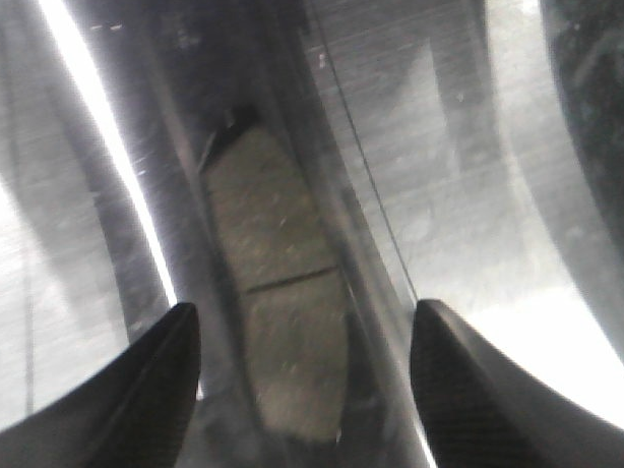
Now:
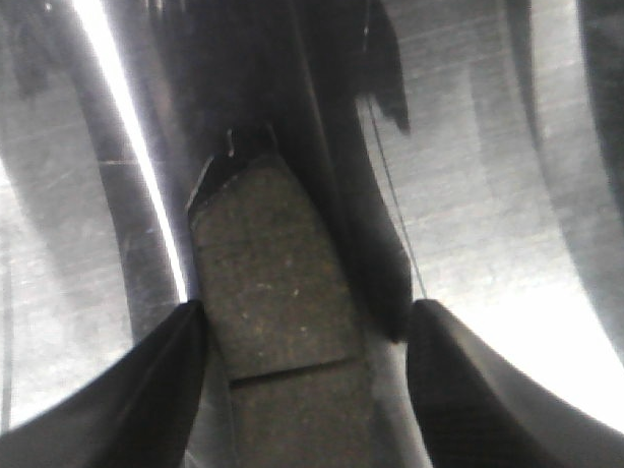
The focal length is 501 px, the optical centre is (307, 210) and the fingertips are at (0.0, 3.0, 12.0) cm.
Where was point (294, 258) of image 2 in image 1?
[279, 196]
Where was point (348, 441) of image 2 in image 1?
[328, 334]
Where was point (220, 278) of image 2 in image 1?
[225, 214]
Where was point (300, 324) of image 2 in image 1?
[287, 245]
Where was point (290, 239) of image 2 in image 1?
[275, 181]
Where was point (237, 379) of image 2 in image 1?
[243, 291]
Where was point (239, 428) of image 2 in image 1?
[245, 330]
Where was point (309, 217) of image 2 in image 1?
[288, 164]
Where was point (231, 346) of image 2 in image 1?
[237, 265]
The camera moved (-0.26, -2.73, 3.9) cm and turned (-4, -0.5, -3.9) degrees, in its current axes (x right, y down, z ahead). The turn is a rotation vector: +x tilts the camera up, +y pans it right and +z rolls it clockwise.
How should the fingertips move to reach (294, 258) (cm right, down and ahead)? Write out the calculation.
Same point in image 1: (279, 196)
Lens distortion: small
Corrected for the turn = (279, 196) rotated by (4, 0.5, 3.9) degrees = (285, 159)
Parallax in y = 159 - 258 = -99 px
Pixels from centre = 159 - 210 = -51 px
Depth = (focal length · move down - pixels from centre · move ahead) / parallax = (501 · (-2.73) - (-51) · 3.9) / (-99) = (-1367.73 - (-198.9)) / (-99) = -1168.83 / (-99) = 11.8 cm
Right of the camera = (x - centre x) · depth / focal length = (294 - 307) · 11.8 / 501 = -0.3 cm
Down from the camera = (y - centre y) · depth / focal length = (258 - 210) · 11.8 / 501 = 1.1 cm
Offset = (right, down, depth) - fingertips = (-0.3, 1.1, 11.8) - (0.0, 3.0, 12.0) = (-0.3, -1.9, -0.2) cm
Between the fingers? no
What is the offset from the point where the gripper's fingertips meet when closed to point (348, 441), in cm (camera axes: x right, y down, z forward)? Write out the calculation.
Same point in image 1: (328, 334)
Lens distortion: small
Corrected for the turn = (328, 334) rotated by (4, 0.5, 3.9) degrees = (325, 299)
Parallax in y = 299 - 441 = -142 px
Pixels from centre = 299 - 210 = 89 px
Depth = (focal length · move down - pixels from centre · move ahead) / parallax = (501 · (-2.73) - 89 · 3.9) / (-142) = (-1367.73 - 347.1) / (-142) = -1714.83 / (-142) = 12.1 cm
Right of the camera = (x - centre x) · depth / focal length = (348 - 307) · 12.1 / 501 = 1.0 cm
Down from the camera = (y - centre y) · depth / focal length = (441 - 210) · 12.1 / 501 = 5.6 cm
Offset = (right, down, depth) - fingertips = (1.0, 5.6, 12.1) - (0.0, 3.0, 12.0) = (1.0, 2.6, 0.1) cm
Between the fingers? no
